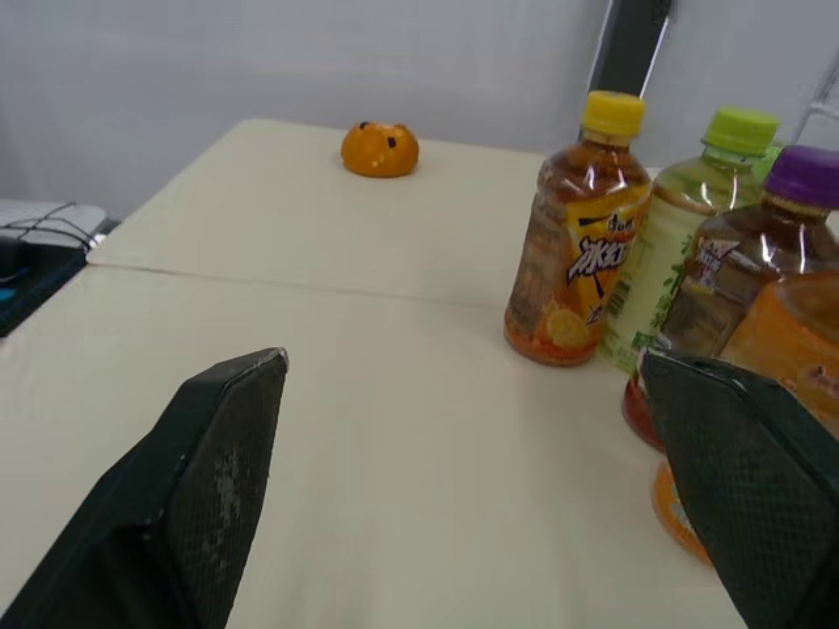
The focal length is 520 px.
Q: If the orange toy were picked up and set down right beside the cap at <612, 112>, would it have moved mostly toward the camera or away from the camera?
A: toward the camera
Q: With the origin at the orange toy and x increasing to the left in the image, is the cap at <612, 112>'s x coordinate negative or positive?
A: negative
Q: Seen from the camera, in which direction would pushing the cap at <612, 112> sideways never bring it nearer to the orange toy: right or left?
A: right
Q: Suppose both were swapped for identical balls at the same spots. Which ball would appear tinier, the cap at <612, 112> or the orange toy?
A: the orange toy
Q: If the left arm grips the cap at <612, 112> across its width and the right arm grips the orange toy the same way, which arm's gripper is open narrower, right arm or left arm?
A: left arm
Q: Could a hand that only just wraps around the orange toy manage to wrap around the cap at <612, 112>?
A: yes
